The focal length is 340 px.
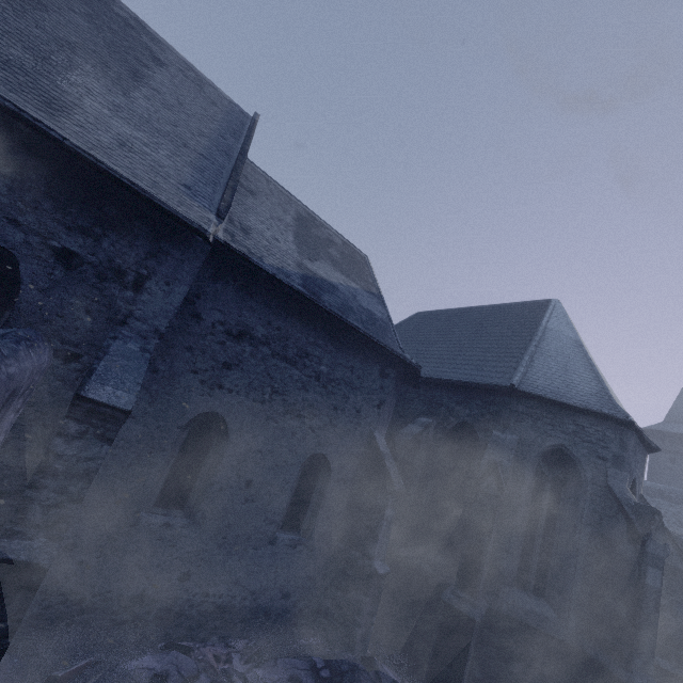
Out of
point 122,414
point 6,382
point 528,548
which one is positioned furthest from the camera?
point 528,548

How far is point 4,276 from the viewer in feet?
16.9

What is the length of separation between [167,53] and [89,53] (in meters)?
3.51

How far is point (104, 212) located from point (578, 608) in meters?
12.4

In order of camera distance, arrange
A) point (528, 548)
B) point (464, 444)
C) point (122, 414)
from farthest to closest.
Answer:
point (464, 444) > point (528, 548) > point (122, 414)

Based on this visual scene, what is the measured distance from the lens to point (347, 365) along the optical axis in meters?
8.95

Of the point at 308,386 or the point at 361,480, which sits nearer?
the point at 308,386

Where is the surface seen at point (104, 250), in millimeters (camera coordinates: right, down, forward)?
(-3889, -1495, 5594)

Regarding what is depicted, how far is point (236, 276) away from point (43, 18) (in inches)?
234

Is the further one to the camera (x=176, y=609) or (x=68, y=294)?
(x=176, y=609)

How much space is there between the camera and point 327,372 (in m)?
8.57

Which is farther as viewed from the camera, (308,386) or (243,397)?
(308,386)

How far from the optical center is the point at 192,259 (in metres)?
6.41

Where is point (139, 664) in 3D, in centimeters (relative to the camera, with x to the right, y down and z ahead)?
(-318, 508, 538)

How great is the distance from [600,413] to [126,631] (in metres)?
11.2

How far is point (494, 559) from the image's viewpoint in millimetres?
8242

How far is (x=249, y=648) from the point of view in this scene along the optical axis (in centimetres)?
688

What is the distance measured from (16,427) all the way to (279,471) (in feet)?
15.3

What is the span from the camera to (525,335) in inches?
457

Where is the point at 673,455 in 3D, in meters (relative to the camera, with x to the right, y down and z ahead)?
(28.82, 9.85, 29.61)

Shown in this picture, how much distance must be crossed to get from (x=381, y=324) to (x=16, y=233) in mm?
8049

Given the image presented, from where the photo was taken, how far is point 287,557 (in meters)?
7.86

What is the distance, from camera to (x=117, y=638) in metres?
5.76
